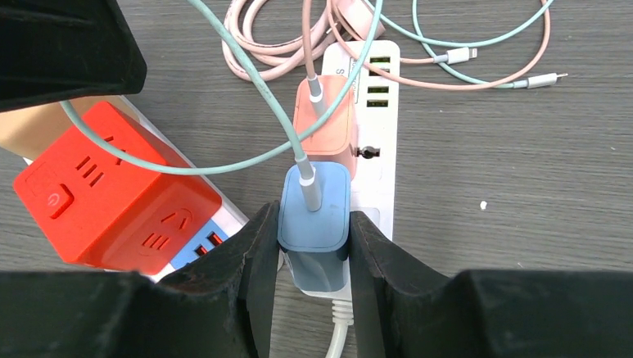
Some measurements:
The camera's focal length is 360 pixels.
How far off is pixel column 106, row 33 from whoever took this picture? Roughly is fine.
116 millimeters

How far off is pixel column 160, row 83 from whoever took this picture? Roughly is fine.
290 millimeters

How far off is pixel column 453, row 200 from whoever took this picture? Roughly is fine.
212 millimeters

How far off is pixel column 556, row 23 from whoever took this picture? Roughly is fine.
237 millimeters

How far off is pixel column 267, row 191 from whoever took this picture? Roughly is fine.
238 millimeters

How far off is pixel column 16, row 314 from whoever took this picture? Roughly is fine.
32 millimeters

